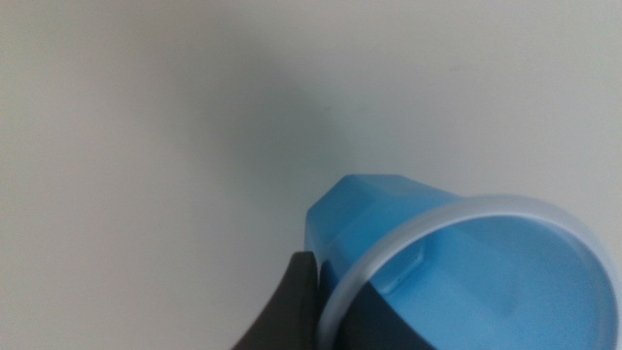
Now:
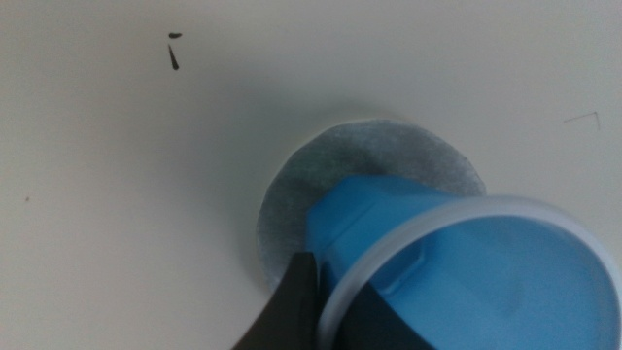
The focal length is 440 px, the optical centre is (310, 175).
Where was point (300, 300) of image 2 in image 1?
on the gripper
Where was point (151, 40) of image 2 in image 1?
out of view
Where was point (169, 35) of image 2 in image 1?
out of view
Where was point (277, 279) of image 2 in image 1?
on the gripper
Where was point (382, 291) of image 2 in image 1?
on the gripper
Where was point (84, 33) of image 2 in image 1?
out of view
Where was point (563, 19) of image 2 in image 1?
out of view
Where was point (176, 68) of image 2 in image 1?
out of view
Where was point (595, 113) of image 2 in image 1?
out of view
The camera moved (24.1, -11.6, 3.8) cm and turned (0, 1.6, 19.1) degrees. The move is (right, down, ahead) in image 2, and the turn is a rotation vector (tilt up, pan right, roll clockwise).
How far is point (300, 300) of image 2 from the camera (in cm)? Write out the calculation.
Same point in image 1: it moves with the camera, so can't triangulate
Depth by eye ≈ 9.1 cm
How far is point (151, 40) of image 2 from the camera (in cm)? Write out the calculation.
Same point in image 1: out of view, so can't triangulate
Depth by eye ≈ 15.7 cm
